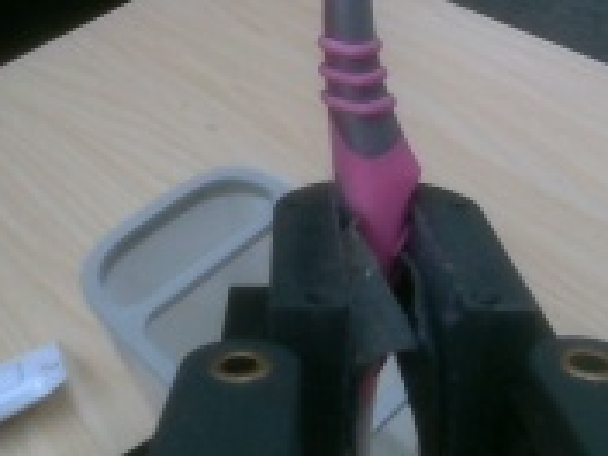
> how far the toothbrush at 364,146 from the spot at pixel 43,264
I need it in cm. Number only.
34.7
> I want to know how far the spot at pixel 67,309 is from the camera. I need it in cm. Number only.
38.3
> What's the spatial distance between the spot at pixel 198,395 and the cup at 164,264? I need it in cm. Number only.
19.5
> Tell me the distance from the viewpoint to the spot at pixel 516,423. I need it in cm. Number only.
7.7
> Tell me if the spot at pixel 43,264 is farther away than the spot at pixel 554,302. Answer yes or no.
Yes.
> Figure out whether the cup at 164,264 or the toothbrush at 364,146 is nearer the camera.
toothbrush
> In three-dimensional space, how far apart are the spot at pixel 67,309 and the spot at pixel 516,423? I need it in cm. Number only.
33.8
